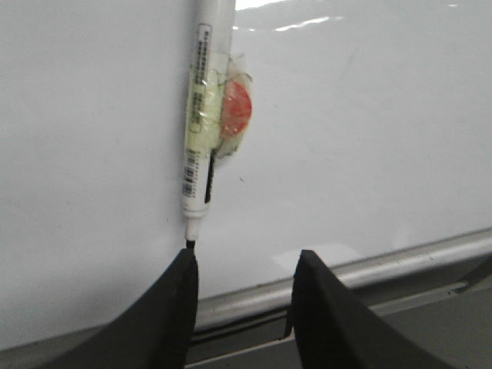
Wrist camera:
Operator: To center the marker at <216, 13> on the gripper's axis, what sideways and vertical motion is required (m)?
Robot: Go 0.011 m left and 0.077 m up.
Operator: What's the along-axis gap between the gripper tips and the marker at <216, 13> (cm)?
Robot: The marker at <216, 13>: 7.2 cm.
